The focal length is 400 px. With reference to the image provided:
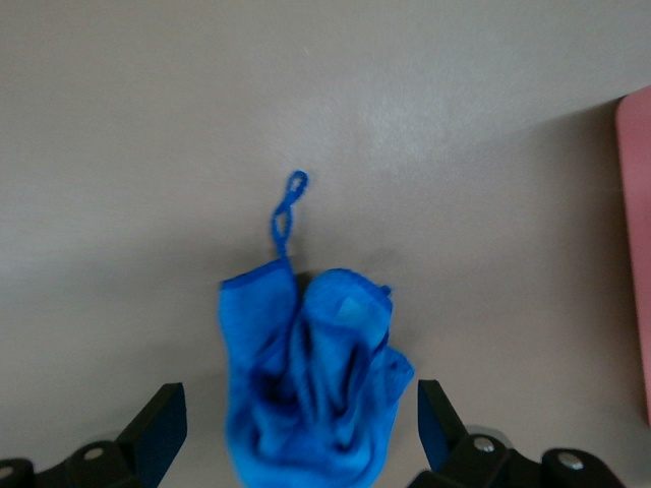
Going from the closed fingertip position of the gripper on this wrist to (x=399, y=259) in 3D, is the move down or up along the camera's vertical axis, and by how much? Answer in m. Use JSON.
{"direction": "up", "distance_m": 0.052}

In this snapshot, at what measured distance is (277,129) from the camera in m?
0.21

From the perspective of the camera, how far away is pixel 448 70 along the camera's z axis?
0.682 feet

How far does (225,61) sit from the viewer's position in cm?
20.0

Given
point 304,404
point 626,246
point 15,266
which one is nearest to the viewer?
point 304,404

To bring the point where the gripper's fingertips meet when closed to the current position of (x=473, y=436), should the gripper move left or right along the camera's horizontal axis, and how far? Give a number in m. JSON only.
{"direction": "right", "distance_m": 0.051}

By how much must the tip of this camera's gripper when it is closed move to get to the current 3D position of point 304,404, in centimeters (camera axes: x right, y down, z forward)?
(0.0, 1.4, 1.8)

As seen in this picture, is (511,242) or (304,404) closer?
(304,404)

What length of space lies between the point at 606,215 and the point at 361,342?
0.540 feet

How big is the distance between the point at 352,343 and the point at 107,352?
0.14 m

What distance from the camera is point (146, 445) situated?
0.385 ft

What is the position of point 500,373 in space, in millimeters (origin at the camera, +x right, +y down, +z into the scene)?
(104, 77, 235)

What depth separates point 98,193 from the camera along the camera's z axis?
20.5cm

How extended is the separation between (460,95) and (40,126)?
219mm

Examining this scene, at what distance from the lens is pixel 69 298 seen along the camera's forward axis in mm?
212

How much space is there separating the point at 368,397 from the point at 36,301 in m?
0.18

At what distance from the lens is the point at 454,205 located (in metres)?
0.22

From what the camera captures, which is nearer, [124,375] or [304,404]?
[304,404]

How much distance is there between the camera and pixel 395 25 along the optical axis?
0.665 feet

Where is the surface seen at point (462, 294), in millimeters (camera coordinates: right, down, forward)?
(77, 28, 226)

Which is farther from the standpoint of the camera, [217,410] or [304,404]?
[217,410]

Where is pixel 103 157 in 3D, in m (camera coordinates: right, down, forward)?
(-0.116, -0.046, 0.202)

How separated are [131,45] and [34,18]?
4.6cm

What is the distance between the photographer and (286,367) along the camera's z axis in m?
0.19

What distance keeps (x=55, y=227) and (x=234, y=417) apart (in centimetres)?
13.6

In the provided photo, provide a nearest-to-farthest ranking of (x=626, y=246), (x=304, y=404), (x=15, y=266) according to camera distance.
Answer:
(x=304, y=404) < (x=15, y=266) < (x=626, y=246)

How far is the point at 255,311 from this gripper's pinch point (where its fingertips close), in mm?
46
